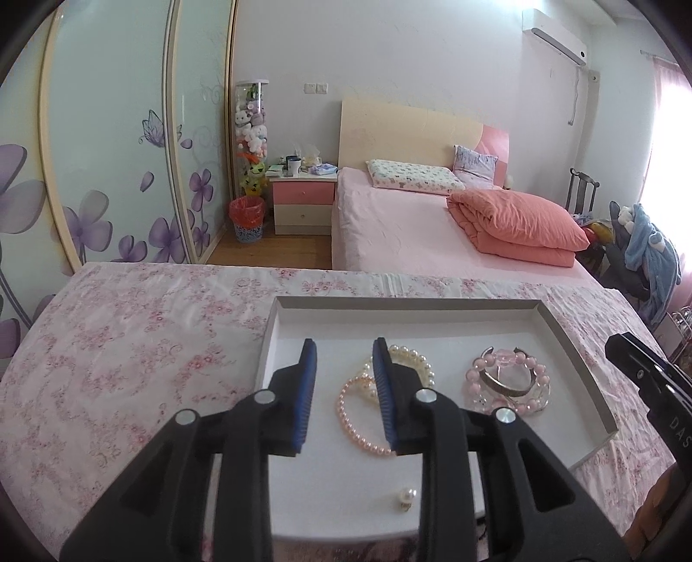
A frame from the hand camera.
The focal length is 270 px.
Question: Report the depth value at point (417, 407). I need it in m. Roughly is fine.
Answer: 0.07 m

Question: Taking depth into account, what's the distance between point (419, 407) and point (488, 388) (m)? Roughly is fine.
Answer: 0.19 m

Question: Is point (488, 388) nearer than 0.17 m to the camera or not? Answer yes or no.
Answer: No

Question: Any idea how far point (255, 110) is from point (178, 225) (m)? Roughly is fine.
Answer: 0.97 m

